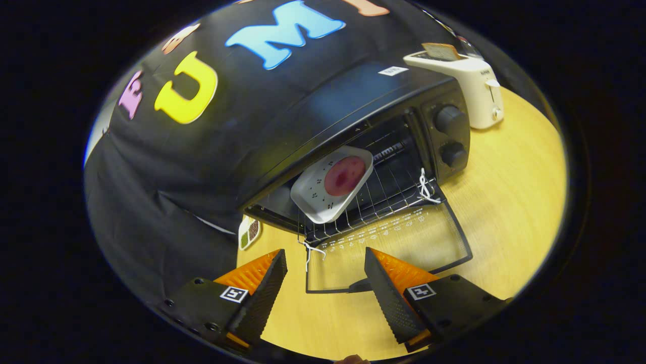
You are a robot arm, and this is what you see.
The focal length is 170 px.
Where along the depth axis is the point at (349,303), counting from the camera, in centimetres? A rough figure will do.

21

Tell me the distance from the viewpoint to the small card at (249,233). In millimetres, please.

513

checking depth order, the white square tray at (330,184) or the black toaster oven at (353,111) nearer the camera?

black toaster oven

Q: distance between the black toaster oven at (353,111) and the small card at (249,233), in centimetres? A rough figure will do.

54

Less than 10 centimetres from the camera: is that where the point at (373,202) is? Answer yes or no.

no

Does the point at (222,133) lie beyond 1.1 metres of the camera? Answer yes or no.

no

